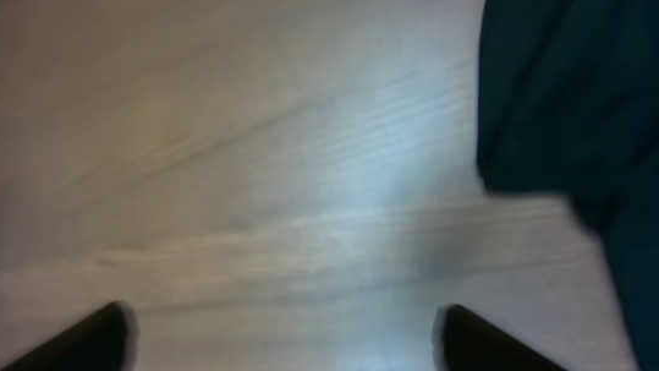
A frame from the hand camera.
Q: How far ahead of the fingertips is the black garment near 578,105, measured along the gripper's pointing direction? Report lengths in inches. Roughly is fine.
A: Moving straight along its axis, the tool tip reaches the level of the black garment near 578,105 after 10 inches.
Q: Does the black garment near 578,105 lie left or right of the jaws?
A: The black garment near 578,105 is positioned to the gripper's right.
